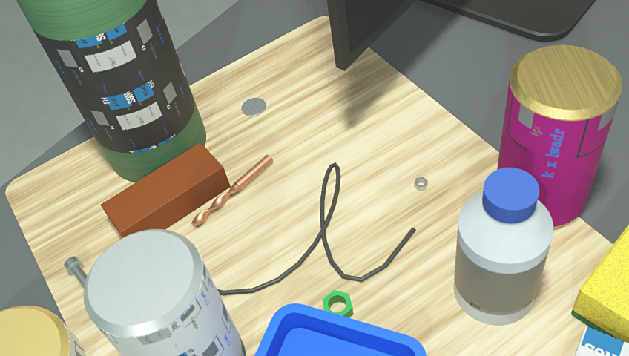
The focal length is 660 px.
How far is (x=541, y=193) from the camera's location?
0.45 meters

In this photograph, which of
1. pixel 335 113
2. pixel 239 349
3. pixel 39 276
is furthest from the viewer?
pixel 335 113

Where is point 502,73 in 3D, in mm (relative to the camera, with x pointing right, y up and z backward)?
(167, 93, -590)

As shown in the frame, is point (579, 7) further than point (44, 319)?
Yes

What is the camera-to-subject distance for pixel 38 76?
1.99 meters

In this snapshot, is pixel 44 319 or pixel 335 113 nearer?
pixel 44 319

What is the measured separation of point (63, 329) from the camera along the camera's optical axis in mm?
444

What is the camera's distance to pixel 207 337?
37.3 cm

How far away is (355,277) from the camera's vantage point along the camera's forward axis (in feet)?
1.55

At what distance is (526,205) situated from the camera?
0.36 meters

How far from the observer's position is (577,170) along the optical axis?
42.8cm

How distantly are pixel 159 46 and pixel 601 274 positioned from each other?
338mm

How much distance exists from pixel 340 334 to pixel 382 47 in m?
0.30

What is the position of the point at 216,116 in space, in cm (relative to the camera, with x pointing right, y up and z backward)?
(-8.9, 5.6, -59.9)

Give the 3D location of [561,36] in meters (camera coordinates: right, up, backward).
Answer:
(0.225, 0.129, -0.603)

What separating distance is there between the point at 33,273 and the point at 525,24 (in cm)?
47.6

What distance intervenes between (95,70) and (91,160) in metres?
0.14

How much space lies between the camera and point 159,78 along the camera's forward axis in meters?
0.49

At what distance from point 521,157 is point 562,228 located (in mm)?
81

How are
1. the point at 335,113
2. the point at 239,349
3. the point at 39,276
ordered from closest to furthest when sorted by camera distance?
1. the point at 239,349
2. the point at 39,276
3. the point at 335,113

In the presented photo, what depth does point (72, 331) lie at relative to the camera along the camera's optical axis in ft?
1.57

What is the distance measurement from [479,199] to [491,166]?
0.468ft
